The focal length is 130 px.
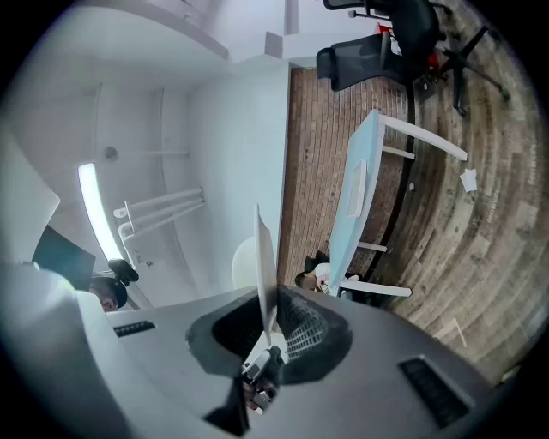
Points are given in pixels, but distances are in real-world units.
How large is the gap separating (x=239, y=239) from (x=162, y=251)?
4.314 ft

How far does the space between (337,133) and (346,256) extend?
1264 mm

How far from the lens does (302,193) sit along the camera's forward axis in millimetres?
1554

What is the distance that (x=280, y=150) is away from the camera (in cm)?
132.1

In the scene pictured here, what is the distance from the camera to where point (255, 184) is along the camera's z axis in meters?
1.590

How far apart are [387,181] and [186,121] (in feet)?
9.720

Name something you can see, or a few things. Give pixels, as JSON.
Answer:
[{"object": "plate", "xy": [265, 257]}]

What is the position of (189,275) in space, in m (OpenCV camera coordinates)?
(-1.737, 1.101, 2.268)

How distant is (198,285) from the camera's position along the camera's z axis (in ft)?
8.354

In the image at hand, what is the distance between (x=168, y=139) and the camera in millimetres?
1414

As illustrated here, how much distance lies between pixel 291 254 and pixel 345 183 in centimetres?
125.7

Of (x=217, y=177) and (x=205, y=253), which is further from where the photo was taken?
(x=205, y=253)

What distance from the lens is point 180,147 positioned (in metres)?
1.632

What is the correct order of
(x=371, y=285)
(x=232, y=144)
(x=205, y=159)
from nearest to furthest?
(x=371, y=285) < (x=232, y=144) < (x=205, y=159)

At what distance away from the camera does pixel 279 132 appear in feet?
4.092

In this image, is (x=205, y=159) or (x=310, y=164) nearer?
(x=310, y=164)

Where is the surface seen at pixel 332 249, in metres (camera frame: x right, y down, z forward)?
(0.612, 0.283, 1.269)

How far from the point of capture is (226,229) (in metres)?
2.067
